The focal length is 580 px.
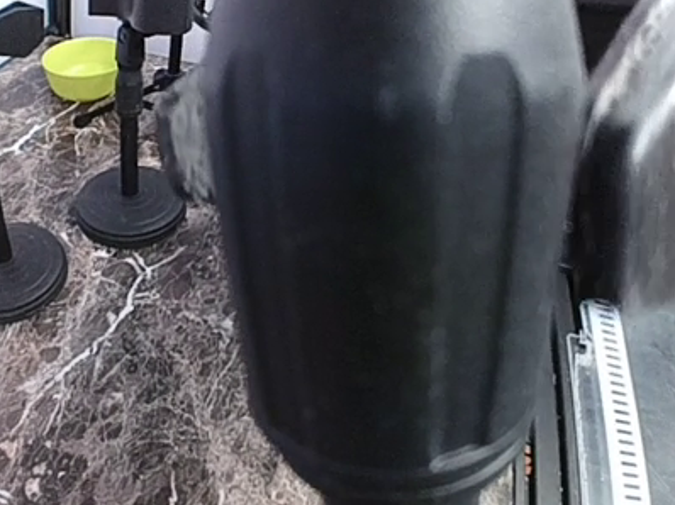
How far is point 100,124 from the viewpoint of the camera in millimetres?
638

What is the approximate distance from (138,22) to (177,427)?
0.288 metres

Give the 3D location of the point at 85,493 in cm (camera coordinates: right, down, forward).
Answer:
(-16.9, 15.6, 33.8)

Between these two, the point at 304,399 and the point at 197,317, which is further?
the point at 197,317

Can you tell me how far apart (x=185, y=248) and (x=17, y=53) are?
234mm

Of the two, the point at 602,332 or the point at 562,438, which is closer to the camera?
the point at 562,438

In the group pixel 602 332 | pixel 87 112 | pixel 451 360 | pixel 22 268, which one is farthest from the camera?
pixel 87 112

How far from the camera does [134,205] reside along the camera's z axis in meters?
0.524

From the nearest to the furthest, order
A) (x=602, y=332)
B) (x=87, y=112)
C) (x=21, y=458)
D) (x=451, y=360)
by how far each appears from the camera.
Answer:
1. (x=451, y=360)
2. (x=21, y=458)
3. (x=602, y=332)
4. (x=87, y=112)

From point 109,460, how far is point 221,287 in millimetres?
183

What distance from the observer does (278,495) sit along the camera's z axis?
366mm

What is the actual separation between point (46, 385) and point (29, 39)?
0.245 meters

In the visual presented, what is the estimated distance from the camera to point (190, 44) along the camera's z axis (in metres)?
0.839

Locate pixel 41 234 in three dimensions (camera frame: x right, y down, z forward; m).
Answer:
(-0.264, -0.017, 0.476)

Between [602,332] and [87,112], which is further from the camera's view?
[87,112]

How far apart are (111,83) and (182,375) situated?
40.4cm

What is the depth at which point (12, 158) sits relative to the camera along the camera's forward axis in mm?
565

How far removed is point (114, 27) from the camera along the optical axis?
0.853 meters

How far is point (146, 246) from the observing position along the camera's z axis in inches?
20.12

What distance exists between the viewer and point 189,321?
46.1cm

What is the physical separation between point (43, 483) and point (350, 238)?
38.3 cm

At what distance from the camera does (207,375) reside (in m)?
0.427

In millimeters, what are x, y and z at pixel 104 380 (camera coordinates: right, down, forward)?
(-174, 93, 404)
